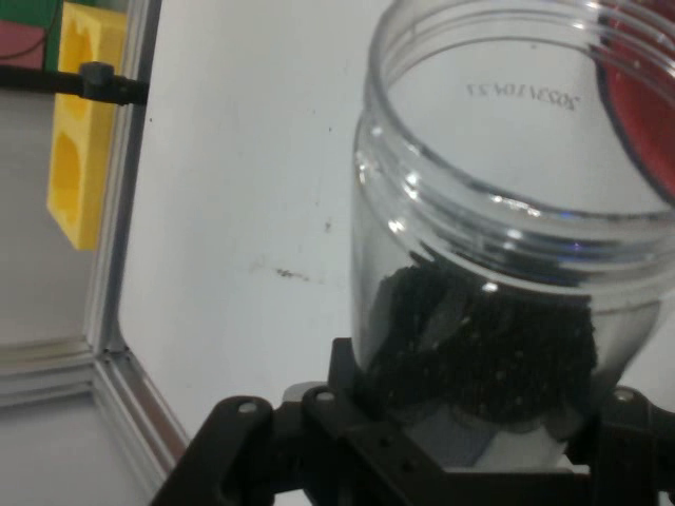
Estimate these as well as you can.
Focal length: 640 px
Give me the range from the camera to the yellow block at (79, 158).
87.3 centimeters

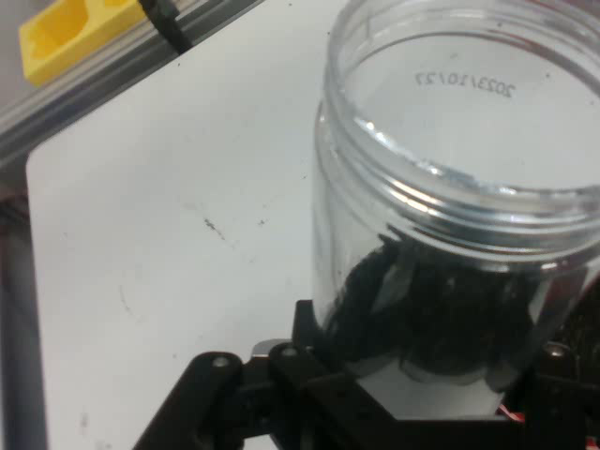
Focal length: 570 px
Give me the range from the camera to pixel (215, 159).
62.3 centimeters

